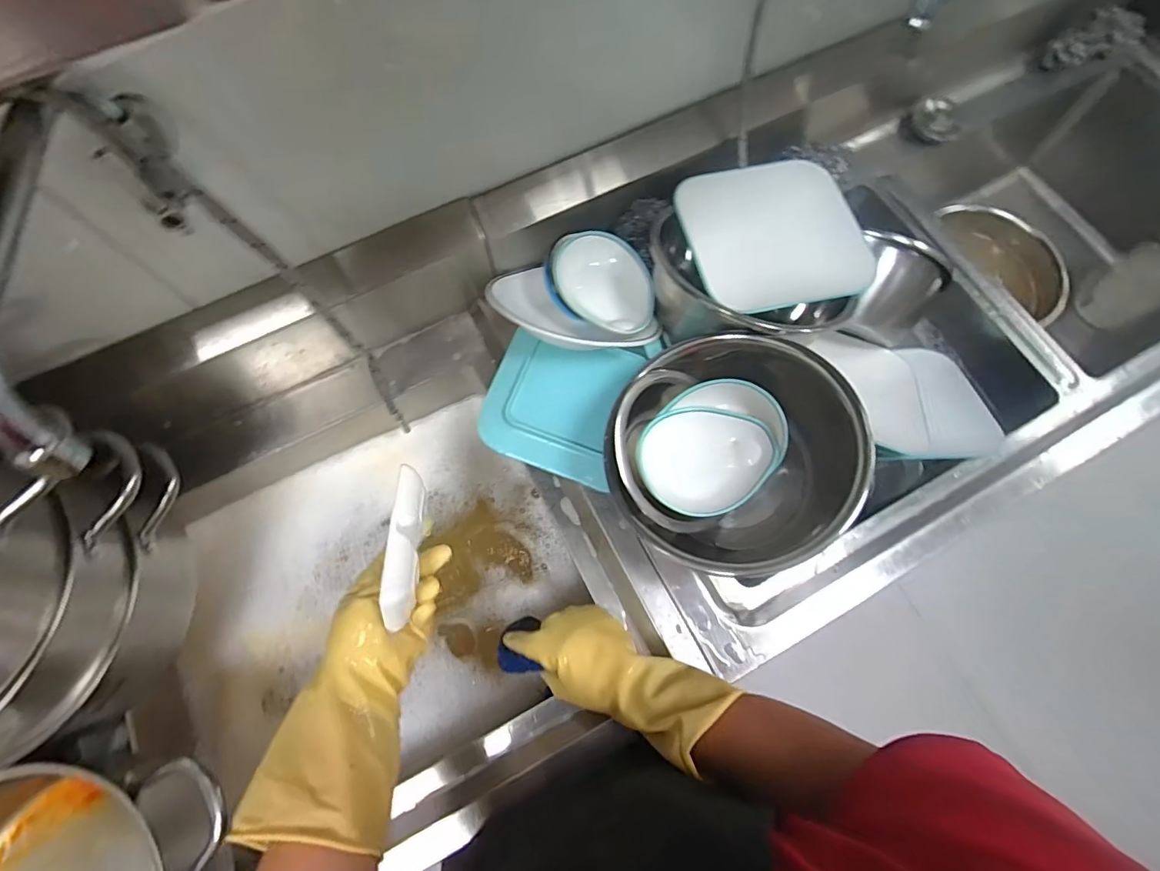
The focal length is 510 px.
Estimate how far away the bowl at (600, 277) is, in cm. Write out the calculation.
Edges: (550, 281), (652, 282)
Physical span ≈ 12.8 cm
Span in pixels = √((652 - 550)² + (282 - 281)²) = 102 px
Distance from the camera = focal length · physical span / span in pixels = 510 · 12.8 / 102 = 64.0 cm
